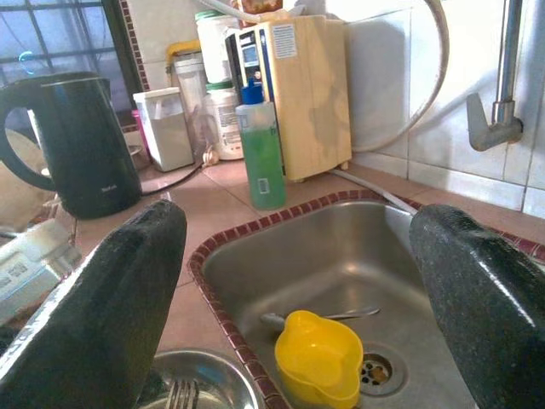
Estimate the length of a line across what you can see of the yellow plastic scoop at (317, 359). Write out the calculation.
True size ≈ 10.6 cm
Edges: (275, 359), (363, 359)
Apparent size = 363 − 275 = 88 px
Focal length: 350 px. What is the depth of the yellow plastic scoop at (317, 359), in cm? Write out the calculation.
Distance = focal length × true size / apparent size = 350 × 10.6 / 88 = 42.2 cm
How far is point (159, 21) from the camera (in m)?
1.063
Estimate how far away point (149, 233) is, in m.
0.075
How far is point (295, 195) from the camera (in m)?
0.613
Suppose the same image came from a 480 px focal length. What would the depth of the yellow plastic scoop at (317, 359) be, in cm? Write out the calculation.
Distance = focal length × true size / apparent size = 480 × 10.6 / 88 = 57.8 cm
